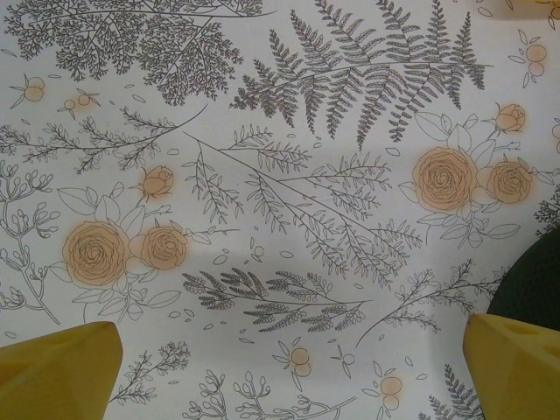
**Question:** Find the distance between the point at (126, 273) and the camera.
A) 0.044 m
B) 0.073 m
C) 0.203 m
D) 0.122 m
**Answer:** C) 0.203 m

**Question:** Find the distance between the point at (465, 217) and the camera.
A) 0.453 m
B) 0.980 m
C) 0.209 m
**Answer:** C) 0.209 m

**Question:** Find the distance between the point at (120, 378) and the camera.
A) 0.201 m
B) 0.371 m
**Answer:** A) 0.201 m

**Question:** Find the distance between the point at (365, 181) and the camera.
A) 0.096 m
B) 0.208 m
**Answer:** B) 0.208 m

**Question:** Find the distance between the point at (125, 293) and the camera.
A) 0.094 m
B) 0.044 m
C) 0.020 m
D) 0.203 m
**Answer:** D) 0.203 m

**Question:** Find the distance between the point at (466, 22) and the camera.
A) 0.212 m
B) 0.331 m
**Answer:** A) 0.212 m

